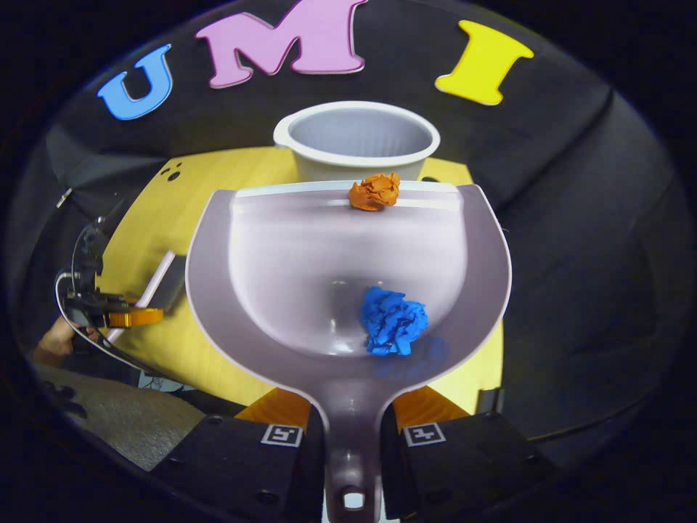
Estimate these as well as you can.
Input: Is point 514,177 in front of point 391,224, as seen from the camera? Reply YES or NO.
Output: NO
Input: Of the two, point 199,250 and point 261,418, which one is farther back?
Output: point 199,250
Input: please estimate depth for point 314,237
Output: 174 mm
